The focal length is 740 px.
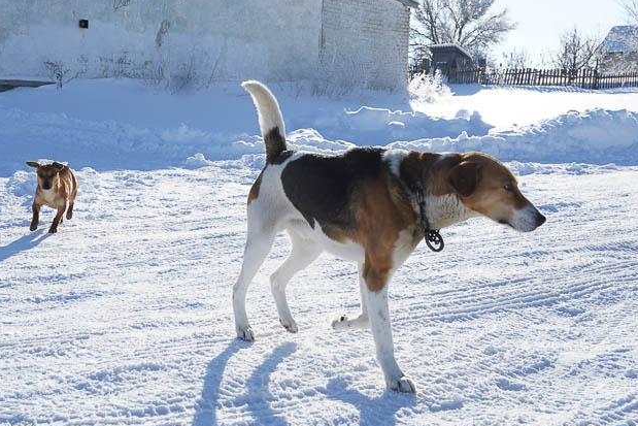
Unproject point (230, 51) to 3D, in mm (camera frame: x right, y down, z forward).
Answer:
(-2452, -4442, 20084)

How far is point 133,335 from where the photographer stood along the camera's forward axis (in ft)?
12.6

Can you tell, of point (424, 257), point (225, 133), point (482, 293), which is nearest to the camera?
point (482, 293)

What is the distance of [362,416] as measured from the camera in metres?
3.13

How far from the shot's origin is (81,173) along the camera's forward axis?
8.97m

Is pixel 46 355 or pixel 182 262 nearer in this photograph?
pixel 46 355

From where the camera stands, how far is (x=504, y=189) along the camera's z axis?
3513 mm

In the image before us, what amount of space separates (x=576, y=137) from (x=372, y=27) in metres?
12.7

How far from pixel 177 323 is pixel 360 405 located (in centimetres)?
134

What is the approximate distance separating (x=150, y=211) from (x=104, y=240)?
124 cm

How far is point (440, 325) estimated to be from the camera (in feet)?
14.3

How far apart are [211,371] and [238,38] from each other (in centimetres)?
1780

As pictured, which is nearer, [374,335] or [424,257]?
[374,335]

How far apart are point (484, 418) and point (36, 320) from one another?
7.96 feet

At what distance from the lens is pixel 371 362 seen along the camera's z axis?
3.77 m

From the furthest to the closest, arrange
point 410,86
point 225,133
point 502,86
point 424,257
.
point 502,86
point 410,86
point 225,133
point 424,257

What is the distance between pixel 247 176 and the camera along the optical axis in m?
9.70

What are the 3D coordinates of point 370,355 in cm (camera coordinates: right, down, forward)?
(25, 73, 387)

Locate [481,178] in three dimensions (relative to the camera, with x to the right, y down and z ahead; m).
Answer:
(0.72, -0.15, 3.48)

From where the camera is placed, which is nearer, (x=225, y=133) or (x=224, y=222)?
(x=224, y=222)

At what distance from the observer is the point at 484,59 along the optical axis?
173 feet

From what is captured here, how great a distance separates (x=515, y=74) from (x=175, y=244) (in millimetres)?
38361

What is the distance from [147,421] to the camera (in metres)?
2.88
